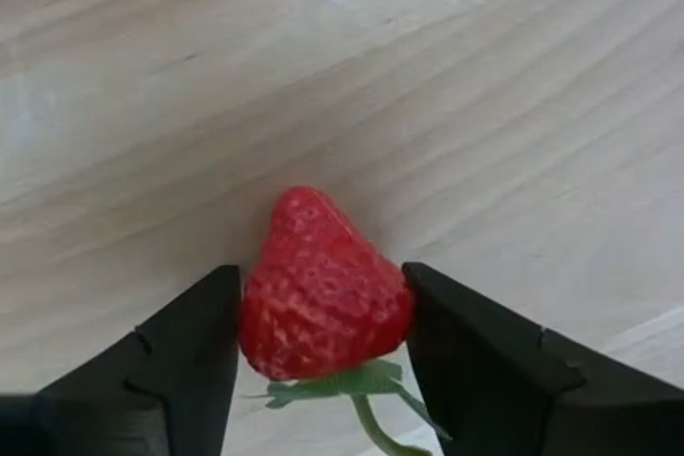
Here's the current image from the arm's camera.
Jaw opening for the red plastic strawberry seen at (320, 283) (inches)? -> about 1.2 inches
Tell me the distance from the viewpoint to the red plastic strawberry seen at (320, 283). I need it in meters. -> about 0.087 meters
